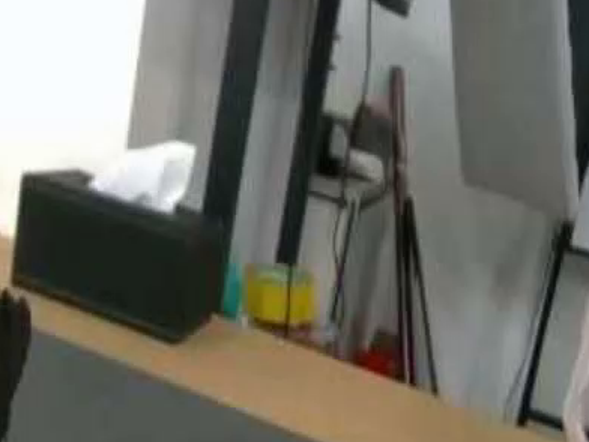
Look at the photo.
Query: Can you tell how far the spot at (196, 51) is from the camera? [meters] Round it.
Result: about 1.07 meters
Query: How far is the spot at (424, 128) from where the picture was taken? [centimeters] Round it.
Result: about 318 centimeters
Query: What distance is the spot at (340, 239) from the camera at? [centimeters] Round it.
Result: about 206 centimeters
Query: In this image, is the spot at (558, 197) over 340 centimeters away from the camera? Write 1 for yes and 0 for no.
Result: 0
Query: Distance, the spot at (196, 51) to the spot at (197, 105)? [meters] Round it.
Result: about 0.07 meters
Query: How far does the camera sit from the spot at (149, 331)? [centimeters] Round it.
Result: about 75 centimeters
